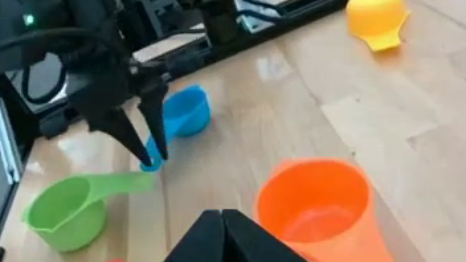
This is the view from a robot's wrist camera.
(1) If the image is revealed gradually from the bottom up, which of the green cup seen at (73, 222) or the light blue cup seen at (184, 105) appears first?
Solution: the green cup
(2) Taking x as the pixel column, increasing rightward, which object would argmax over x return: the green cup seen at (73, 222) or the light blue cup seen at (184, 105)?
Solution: the light blue cup
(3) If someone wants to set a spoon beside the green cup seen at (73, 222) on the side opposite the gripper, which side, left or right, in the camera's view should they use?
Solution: left
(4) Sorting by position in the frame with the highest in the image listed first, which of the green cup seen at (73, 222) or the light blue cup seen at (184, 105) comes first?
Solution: the light blue cup
